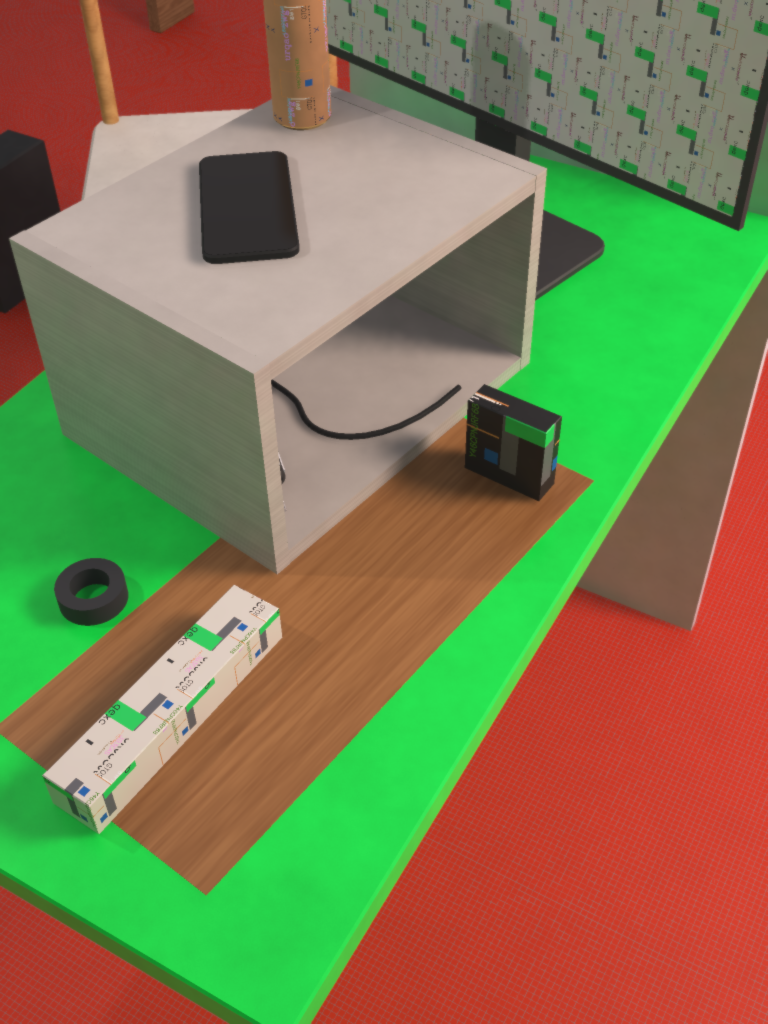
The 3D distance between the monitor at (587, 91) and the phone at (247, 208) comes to 36 cm.
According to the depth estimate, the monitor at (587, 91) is 112 cm from the camera.
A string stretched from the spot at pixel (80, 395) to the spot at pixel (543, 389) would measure 43 cm.
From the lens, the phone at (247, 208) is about 98 cm away.
